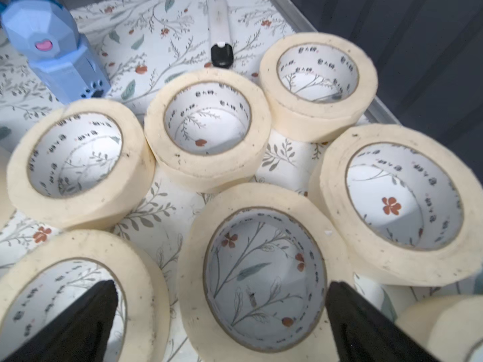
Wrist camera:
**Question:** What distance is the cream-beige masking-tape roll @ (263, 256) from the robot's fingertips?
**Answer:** Roughly 3.9 inches.

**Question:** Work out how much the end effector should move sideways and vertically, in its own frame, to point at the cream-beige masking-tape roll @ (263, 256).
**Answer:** Right 1.3 inches, down 2.3 inches.

